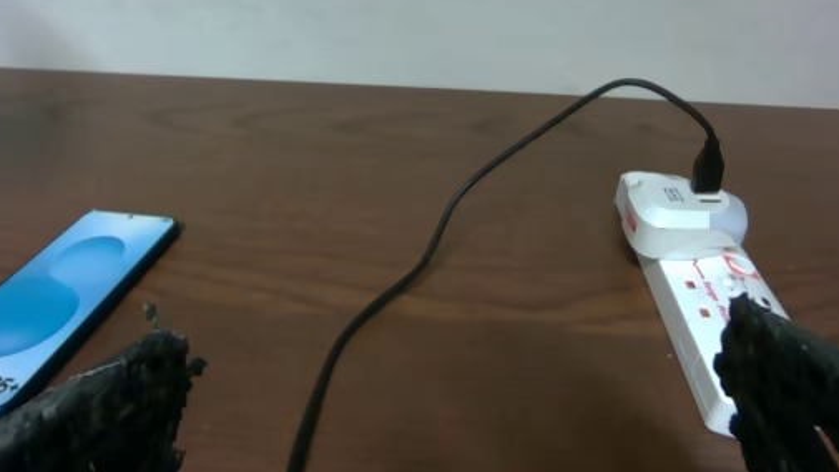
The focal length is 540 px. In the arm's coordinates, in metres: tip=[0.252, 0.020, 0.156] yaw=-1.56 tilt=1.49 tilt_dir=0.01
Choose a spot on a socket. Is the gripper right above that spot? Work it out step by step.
Socket: pixel (700, 303)
Going straight down, the gripper lands: below the image
Offset right in the image ≈ 0.153 m
Offset up in the image ≈ 0.162 m
Image right, in the arm's axes = (cos(yaw), sin(yaw)) = (cos(-1.56), sin(-1.56)) = (0.011, -1.000)
Image up, in the arm's axes = (-sin(yaw), cos(yaw)) = (1.000, 0.011)
Move = offset right · image right + offset up · image up = 0.153 · (0.011, -1.000) + 0.162 · (1.000, 0.011) = (0.164, -0.151) m
Target = tip + move = (0.252, 0.020) + (0.164, -0.151) = (0.416, -0.131) m
Distance to move = √(0.164² + (-0.151)²) = 0.223 m
Lined up (within 0.02 m)? 0.223 ≥ 0.02, so no
